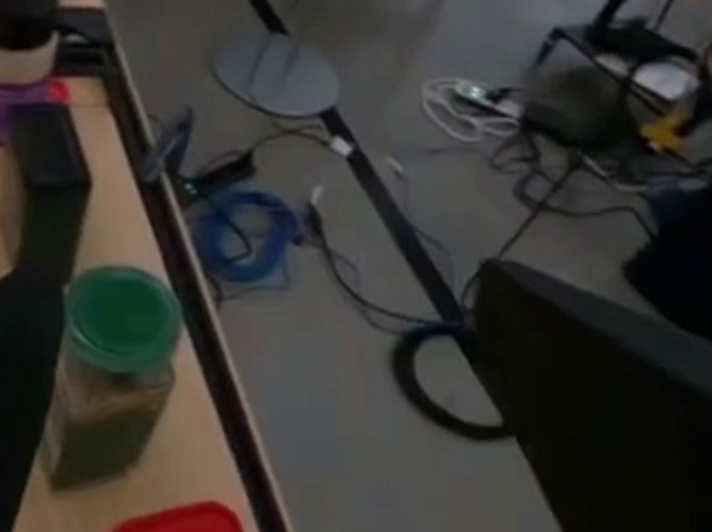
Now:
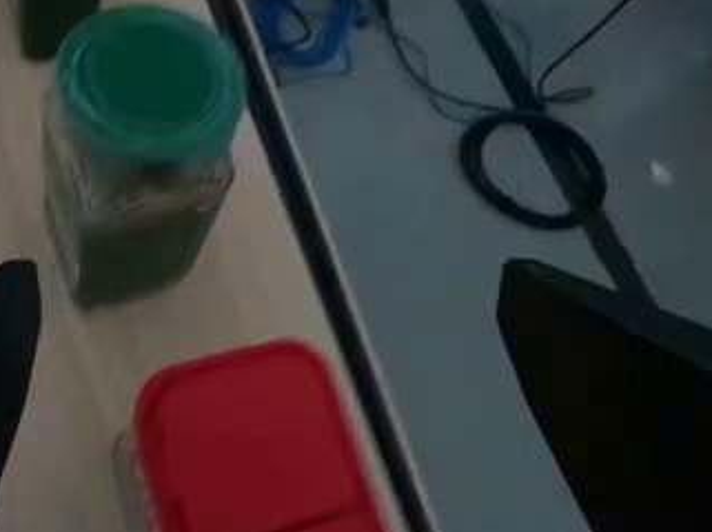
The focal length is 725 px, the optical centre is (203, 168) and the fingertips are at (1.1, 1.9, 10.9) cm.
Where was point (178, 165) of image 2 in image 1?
[136, 375]
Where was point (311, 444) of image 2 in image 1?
out of view
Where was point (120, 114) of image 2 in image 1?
[101, 340]
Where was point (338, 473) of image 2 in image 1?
out of view
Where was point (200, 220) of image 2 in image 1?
[150, 416]
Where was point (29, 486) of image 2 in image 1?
out of view
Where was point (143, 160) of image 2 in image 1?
[113, 372]
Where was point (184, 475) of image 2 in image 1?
out of view
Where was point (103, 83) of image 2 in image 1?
[90, 320]
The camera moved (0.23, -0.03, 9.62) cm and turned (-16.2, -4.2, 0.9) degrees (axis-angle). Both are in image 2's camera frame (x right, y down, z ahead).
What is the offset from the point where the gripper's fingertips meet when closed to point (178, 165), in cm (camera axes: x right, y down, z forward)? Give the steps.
Same point in image 1: (136, 375)
Lens distortion: small
Without the rotation = (136, 375) rotated by (16.2, 4.2, -0.9) degrees = (193, 165)
Disparity in x = 193 - 178 = 15 px
Pixels from centre = 193 - 203 = -10 px
Depth = (focal length · move right - pixels from centre · move ahead) / disparity = (725 · 0.23 - (-10) · 9.62) / 15 = (166.75 - (-96.2)) / 15 = 262.95 / 15 = 17.5 cm
Right of the camera = (x - centre x) · depth / focal length = (178 - 203) · 17.5 / 725 = -0.6 cm
Down from the camera = (y - centre y) · depth / focal length = (165 - 168) · 17.5 / 725 = -0.1 cm
Offset = (right, down, depth) - fingertips = (-0.6, -0.1, 17.5) - (1.1, 1.9, 10.9) = (-1.7, -2.0, 6.6) cm
Would the fingertips close on that exact spot? no
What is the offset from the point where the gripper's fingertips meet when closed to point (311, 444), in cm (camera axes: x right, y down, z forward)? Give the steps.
Same point in image 1: out of view, so can't triangulate
Depth by eye ≈ 16.1 cm
Right of the camera = (x - centre x) · depth / focal length = (311 - 203) · 16.1 / 725 = 2.4 cm
Down from the camera = (y - centre y) · depth / focal length = (444 - 168) · 16.1 / 725 = 6.1 cm
Offset = (right, down, depth) - fingertips = (2.4, 6.1, 16.1) - (1.1, 1.9, 10.9) = (1.3, 4.2, 5.2) cm
Would the fingertips close on that exact spot? no
